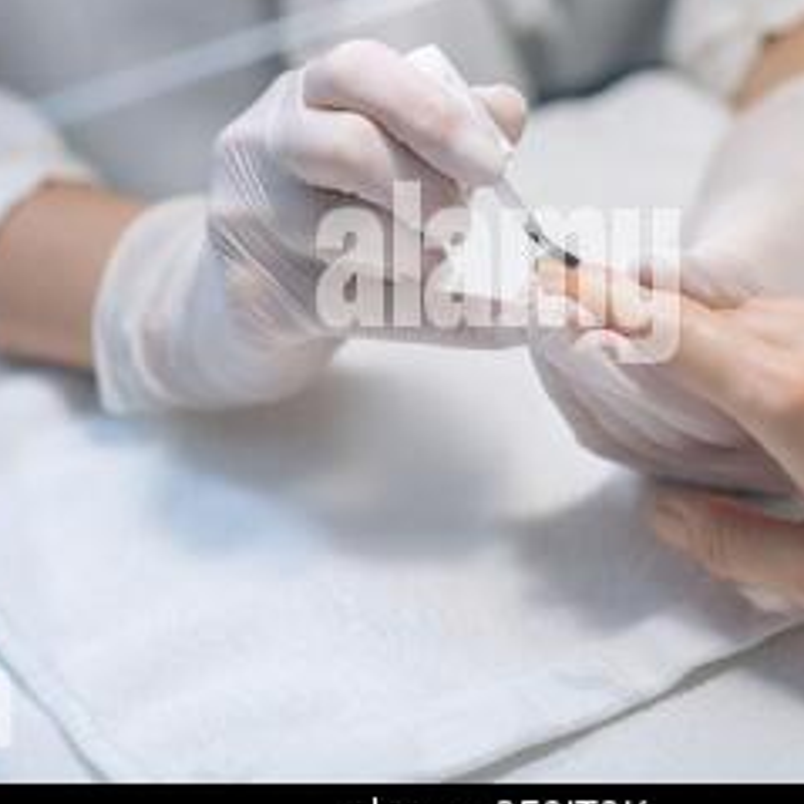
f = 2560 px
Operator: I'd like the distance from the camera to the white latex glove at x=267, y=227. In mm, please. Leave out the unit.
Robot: 839
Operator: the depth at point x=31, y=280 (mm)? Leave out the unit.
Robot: 945
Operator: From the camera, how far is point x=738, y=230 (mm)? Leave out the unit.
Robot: 895
